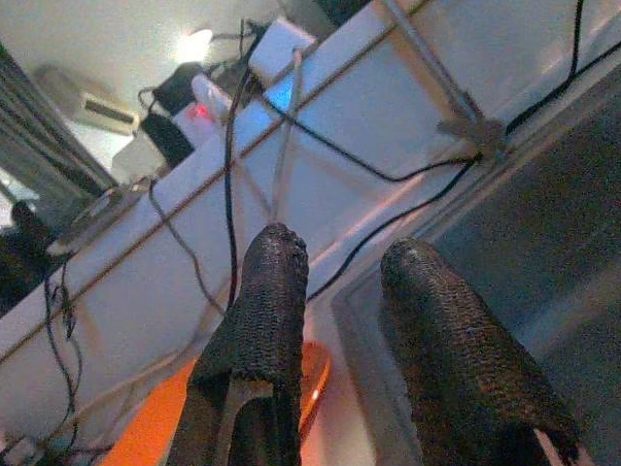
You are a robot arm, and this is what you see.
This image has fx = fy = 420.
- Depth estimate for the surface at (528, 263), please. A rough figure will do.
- approximately 44 cm
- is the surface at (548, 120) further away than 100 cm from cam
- no
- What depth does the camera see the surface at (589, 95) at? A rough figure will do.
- approximately 44 cm
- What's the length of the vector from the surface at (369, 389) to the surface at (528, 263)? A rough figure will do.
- approximately 26 cm
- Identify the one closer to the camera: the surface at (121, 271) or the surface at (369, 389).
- the surface at (369, 389)
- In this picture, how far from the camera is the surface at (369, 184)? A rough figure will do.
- approximately 52 cm
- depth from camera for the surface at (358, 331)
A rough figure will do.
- approximately 37 cm
